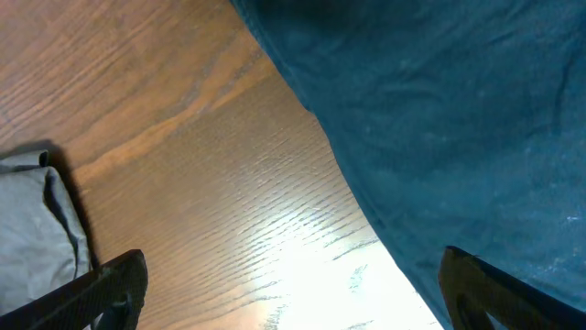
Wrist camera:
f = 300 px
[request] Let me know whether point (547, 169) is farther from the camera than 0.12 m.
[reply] yes
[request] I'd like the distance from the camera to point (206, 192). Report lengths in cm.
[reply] 26.1
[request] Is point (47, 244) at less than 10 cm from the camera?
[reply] no
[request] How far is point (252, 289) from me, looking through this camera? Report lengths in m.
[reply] 0.277
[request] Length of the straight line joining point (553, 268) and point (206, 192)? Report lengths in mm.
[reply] 294
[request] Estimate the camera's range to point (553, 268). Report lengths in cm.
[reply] 23.8
